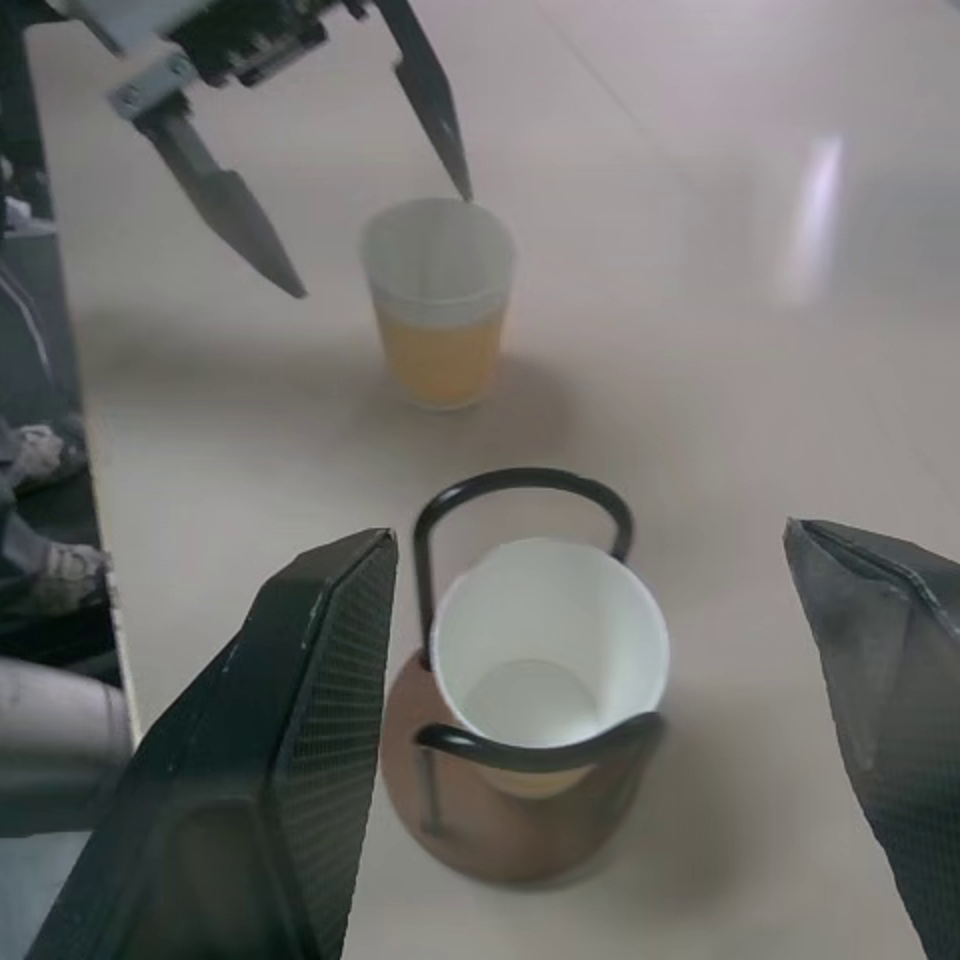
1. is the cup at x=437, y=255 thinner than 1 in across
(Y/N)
N
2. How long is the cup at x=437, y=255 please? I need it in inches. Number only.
4.0
